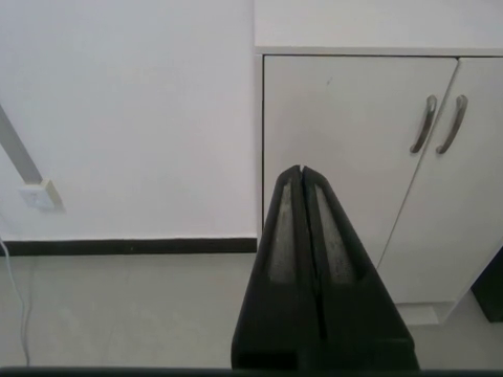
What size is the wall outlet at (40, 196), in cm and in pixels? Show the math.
Physical size: about 7.6 cm
Endpoints: (26, 201), (56, 192)
Size in the image = sqrt((56 - 26)^2 + (201 - 192)^2) = 31 px
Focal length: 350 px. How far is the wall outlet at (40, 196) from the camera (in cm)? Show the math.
Depth = focal length * physical size / size in the image = 350 * 7.6 / 31 = 85.8 cm
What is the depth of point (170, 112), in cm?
71.5
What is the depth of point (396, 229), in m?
0.603
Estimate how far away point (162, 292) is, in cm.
93.8
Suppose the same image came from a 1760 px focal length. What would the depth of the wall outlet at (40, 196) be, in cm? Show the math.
Depth = focal length * physical size / size in the image = 1760 * 7.6 / 31 = 431.5 cm
